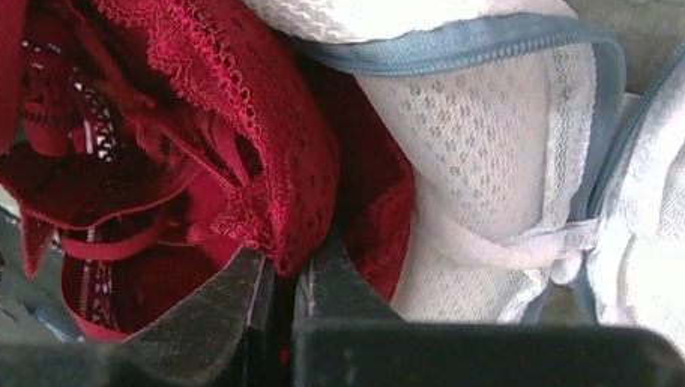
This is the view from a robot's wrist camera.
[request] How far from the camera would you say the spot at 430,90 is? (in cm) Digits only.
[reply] 11.8
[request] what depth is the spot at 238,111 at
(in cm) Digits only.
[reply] 10.9
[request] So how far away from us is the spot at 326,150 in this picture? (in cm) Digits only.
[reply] 12.1
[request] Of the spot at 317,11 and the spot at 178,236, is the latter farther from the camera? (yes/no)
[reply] Yes.
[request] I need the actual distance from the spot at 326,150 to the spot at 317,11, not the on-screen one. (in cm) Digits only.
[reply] 2.6
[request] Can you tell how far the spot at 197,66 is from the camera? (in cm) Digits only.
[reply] 11.6
